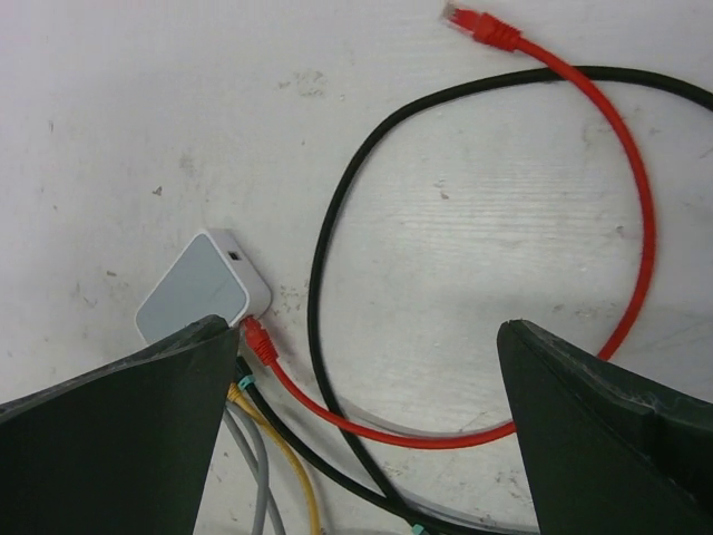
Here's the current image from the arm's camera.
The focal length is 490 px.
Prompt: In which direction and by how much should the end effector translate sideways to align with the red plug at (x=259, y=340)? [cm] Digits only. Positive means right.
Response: -7.4

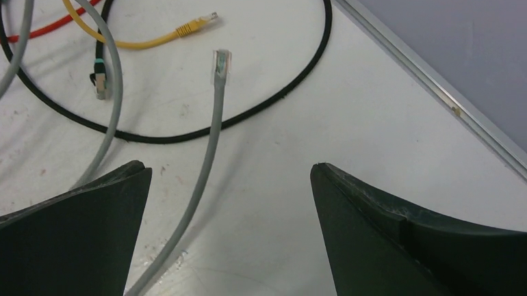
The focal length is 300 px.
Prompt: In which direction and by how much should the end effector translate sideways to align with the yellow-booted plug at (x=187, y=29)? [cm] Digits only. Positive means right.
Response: -4.2

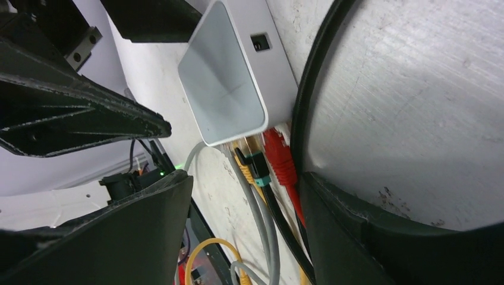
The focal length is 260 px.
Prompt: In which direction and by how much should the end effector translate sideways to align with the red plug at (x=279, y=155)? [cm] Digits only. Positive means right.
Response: 1.9

